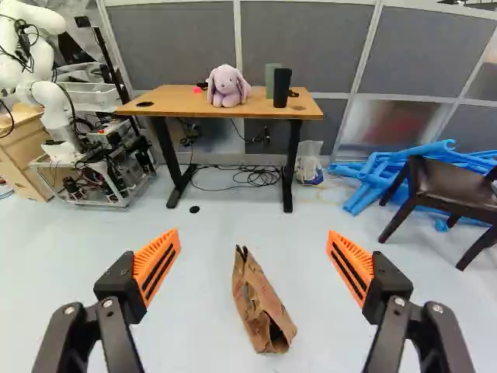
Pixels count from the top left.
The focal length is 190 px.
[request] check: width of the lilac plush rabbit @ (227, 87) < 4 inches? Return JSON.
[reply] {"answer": false}
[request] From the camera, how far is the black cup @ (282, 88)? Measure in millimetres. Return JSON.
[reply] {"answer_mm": 942}
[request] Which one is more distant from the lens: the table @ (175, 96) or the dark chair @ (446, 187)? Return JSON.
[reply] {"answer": "table"}
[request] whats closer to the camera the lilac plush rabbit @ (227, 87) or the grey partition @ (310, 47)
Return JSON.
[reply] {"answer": "lilac plush rabbit"}
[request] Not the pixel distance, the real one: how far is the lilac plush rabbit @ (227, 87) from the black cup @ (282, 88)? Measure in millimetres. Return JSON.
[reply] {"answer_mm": 277}
